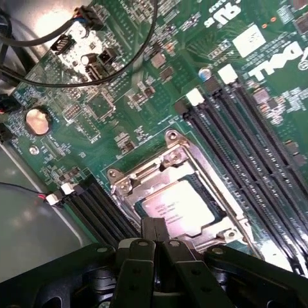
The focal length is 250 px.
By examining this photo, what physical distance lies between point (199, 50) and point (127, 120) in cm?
6.4

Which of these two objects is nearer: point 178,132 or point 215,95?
point 215,95

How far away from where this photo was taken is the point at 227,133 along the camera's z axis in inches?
6.33

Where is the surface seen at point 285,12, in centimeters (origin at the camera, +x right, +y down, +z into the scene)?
(6.8, -7.3, 13.6)

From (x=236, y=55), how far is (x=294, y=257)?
0.473ft

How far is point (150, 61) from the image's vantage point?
15.8 cm

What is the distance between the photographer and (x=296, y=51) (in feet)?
0.463

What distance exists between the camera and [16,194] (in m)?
0.191

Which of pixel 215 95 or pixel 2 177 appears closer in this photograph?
pixel 215 95

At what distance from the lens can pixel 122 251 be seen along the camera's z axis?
0.109m

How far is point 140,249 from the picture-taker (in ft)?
0.340

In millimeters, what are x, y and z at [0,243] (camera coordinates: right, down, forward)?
(-104, 62, 162)

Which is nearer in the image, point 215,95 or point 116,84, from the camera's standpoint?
point 215,95

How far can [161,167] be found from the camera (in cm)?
17.9

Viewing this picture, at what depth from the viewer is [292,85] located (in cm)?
14.8

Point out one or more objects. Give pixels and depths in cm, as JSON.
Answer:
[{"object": "coin battery", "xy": [38, 120], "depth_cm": 18.6}, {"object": "cpu", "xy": [182, 204], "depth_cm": 18.3}, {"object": "green motherboard", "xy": [141, 96], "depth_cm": 16.8}]

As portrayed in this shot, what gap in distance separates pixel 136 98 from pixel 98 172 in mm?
67

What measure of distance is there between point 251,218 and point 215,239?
3.1cm
